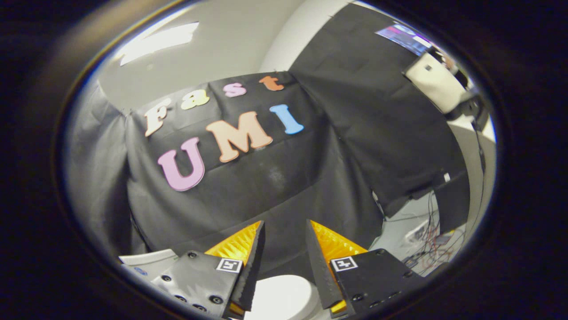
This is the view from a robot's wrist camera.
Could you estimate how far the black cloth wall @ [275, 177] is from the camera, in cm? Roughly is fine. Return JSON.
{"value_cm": 77}
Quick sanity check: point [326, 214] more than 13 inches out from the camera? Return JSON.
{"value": true}
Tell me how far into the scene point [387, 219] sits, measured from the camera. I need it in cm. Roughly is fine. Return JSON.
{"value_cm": 83}
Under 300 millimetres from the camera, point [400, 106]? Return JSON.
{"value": false}
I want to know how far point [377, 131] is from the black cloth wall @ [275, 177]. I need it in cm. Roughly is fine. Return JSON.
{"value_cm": 79}
